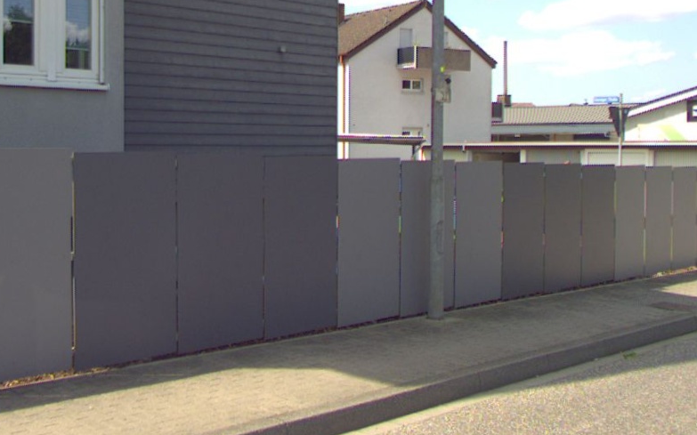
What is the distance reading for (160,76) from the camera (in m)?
9.77

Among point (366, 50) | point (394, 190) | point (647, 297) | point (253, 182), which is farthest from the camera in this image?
point (366, 50)

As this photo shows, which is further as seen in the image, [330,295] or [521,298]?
[521,298]

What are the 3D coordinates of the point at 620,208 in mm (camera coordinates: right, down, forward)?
(3305, -133, 11913)

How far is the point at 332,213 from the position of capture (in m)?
7.59

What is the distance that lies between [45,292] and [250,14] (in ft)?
20.1

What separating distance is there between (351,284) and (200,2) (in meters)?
4.17

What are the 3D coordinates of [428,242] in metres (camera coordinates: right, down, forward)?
(0.72, 0.22, 8.68)

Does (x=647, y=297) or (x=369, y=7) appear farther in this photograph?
(x=369, y=7)

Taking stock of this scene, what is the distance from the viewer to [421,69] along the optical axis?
52244 millimetres

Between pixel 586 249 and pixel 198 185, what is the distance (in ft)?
20.3

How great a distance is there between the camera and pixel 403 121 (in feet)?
169

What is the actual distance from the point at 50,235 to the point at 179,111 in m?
4.81

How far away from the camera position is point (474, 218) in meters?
9.34

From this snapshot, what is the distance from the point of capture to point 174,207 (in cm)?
623

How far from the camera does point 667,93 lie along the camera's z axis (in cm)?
5391

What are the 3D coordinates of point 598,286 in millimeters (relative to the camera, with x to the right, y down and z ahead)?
(2826, 759, 11131)

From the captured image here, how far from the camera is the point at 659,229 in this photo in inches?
505

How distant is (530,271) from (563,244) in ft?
2.54

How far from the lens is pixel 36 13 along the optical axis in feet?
24.1

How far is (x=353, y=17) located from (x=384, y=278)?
161 ft

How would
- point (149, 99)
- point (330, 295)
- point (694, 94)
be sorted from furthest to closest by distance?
1. point (694, 94)
2. point (149, 99)
3. point (330, 295)

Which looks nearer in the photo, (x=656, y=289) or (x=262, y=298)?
(x=262, y=298)
